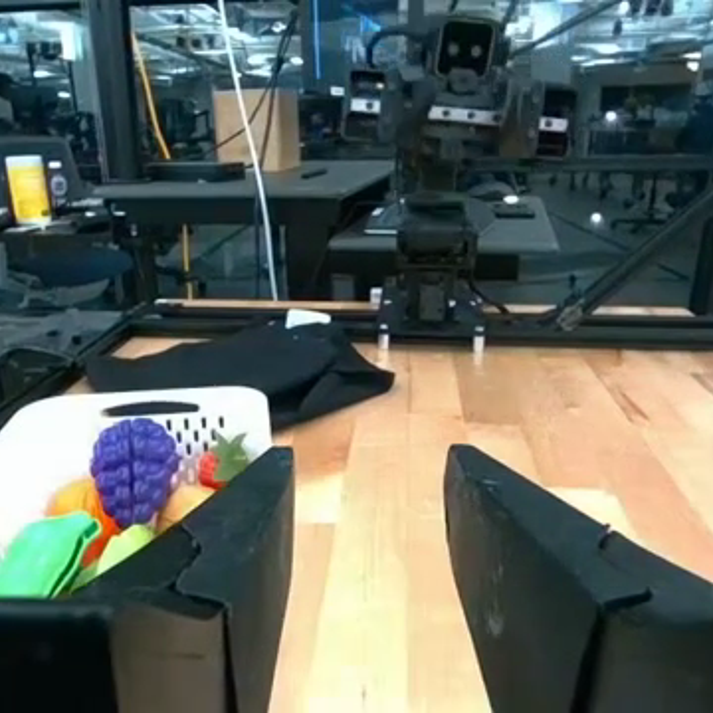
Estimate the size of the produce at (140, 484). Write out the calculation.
Physical size: about 6.0 cm
Edge pixels: (124, 423), (150, 520)
Size in pixels = sqrt((150 - 124)^2 + (520 - 423)^2) = 100 px
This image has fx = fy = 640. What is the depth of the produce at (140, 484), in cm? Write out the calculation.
Distance = focal length * physical size / size in pixels = 640 * 6.0 / 100 = 38.4 cm
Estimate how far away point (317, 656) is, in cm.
31.1
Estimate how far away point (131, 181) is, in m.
1.167
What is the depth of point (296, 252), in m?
1.094
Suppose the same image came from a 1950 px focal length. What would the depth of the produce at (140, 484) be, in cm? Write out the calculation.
Distance = focal length * physical size / size in pixels = 1950 * 6.0 / 100 = 117.0 cm
